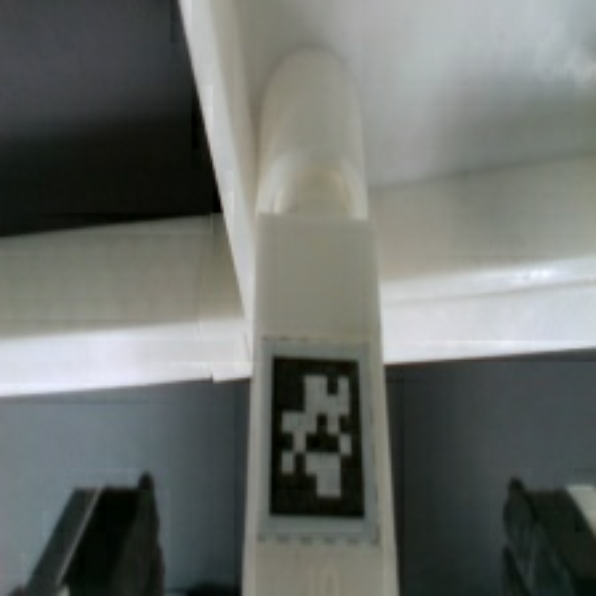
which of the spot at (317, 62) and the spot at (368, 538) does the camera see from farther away spot at (317, 62)
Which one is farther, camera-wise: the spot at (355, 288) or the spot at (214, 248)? spot at (214, 248)
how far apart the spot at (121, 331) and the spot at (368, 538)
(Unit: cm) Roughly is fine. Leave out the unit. 10
